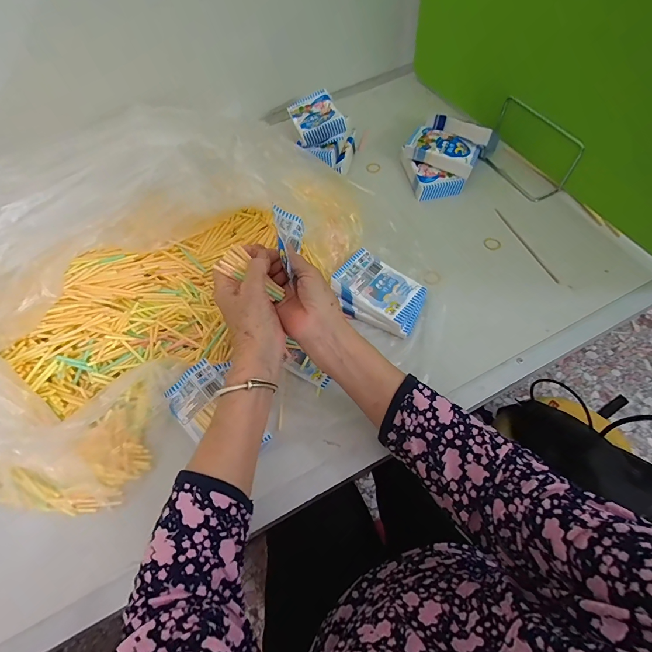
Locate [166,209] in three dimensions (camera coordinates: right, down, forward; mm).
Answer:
(-199, -145, 443)

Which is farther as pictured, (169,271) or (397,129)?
(397,129)

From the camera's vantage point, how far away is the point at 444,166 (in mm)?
532

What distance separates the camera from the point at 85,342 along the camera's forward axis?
1.351 ft

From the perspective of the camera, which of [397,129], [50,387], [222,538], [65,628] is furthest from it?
[397,129]

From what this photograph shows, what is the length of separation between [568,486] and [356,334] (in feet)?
0.697

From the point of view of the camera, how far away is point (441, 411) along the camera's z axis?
1.078 feet

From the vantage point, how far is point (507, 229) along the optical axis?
51.1cm

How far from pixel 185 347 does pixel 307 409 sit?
17.2 cm

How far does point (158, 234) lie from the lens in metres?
0.459

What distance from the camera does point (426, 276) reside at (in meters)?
0.481

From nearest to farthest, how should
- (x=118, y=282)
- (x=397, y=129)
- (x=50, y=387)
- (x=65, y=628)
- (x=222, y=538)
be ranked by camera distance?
(x=222, y=538) → (x=65, y=628) → (x=50, y=387) → (x=118, y=282) → (x=397, y=129)

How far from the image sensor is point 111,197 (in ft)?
1.346

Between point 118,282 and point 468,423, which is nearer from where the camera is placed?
point 468,423

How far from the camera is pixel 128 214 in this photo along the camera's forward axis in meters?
0.430

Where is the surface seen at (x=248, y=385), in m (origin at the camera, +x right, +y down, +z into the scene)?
(-0.069, 0.053, 0.316)

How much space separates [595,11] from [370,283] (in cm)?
33.4

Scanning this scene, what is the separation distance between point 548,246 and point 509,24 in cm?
30.9

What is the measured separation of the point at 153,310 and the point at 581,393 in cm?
98.7

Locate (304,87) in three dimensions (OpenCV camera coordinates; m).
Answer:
(-0.041, -0.444, 0.662)

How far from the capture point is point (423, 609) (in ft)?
1.023

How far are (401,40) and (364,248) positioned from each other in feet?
1.543

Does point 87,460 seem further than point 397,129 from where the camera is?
No
